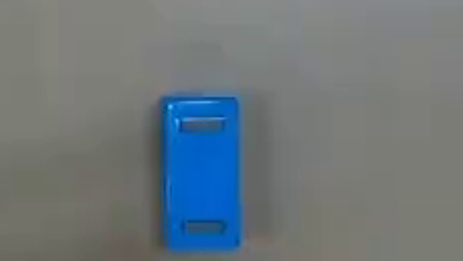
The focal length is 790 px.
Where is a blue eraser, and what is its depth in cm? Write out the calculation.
Location: (201, 122)
Opposite edges: (202, 94), (202, 249)
Apparent size = 249 - 94 = 155 px
True size ≈ 11.0 cm
Distance from the camera = focal length × true size / apparent size = 790 × 11.0 / 155 = 56.1 cm
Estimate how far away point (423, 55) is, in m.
0.57
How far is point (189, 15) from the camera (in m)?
0.57
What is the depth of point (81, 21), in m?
0.57
